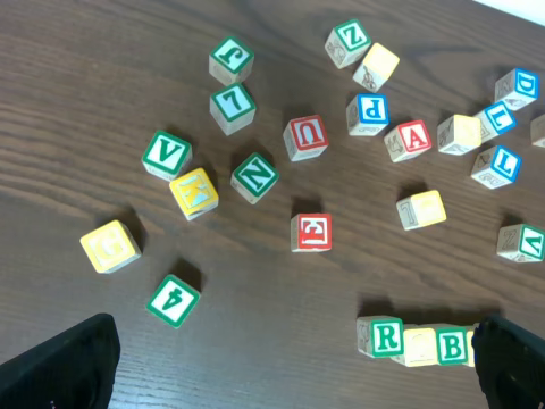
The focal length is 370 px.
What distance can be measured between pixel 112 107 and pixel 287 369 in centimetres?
27.5

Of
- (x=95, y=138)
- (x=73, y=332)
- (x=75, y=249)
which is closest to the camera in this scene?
(x=73, y=332)

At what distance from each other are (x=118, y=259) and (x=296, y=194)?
0.160 m

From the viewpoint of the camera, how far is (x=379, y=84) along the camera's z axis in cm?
36.3

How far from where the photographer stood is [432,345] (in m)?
0.307

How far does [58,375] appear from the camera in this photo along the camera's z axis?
0.075m

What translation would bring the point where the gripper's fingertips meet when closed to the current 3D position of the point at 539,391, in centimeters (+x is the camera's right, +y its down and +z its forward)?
(4.8, 0.3, -2.6)

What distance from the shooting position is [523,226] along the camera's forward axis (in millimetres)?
345

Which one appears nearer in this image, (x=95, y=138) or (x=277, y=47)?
(x=95, y=138)

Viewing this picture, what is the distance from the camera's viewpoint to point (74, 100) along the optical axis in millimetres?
330

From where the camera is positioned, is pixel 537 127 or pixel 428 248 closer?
pixel 428 248

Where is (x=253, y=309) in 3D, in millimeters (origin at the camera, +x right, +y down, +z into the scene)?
(-16, 91, 320)

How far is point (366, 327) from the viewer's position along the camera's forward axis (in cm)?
30.9

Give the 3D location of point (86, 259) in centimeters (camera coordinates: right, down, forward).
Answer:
(-15.0, 4.5, 30.6)

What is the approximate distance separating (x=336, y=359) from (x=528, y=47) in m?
0.433

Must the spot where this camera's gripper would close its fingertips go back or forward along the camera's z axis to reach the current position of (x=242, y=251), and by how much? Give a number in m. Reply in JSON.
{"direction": "forward", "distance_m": 0.232}

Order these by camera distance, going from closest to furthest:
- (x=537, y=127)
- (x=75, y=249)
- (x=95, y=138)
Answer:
1. (x=75, y=249)
2. (x=95, y=138)
3. (x=537, y=127)

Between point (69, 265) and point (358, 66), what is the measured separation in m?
0.328

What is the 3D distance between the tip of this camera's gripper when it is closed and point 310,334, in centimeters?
24.3

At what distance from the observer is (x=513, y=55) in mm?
425

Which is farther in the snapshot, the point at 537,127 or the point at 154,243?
the point at 537,127

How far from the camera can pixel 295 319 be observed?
0.323 meters

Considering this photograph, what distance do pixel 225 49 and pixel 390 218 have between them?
22.0cm

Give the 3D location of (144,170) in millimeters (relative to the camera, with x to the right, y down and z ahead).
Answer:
(-110, -29, 327)

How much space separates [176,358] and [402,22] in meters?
0.412

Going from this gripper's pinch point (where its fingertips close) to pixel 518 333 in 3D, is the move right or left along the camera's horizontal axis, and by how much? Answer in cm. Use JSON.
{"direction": "right", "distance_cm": 4.9}

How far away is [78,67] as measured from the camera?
336 mm
